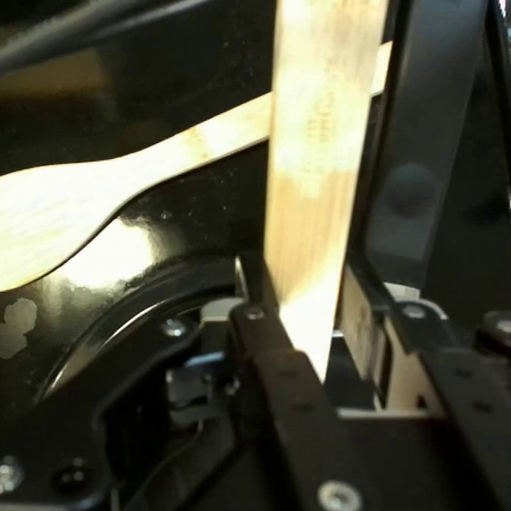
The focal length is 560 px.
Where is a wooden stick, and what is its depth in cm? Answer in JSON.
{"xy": [328, 19], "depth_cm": 12.9}
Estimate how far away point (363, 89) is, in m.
0.136
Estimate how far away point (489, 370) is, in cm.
10.0
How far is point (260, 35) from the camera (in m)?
0.318
